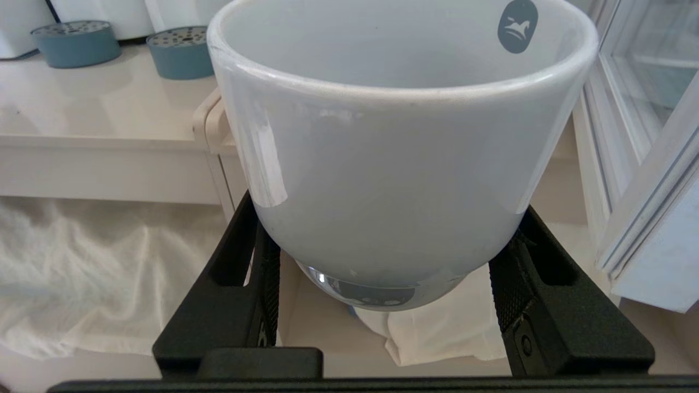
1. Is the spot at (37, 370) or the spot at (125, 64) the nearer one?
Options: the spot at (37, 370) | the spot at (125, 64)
the spot at (125, 64)
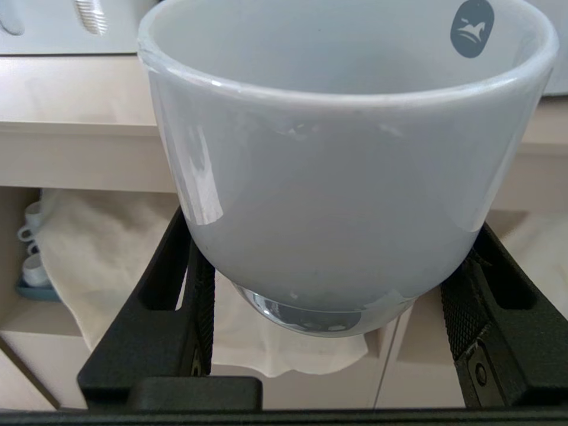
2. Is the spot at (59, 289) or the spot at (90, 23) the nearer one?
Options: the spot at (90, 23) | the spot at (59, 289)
the spot at (90, 23)
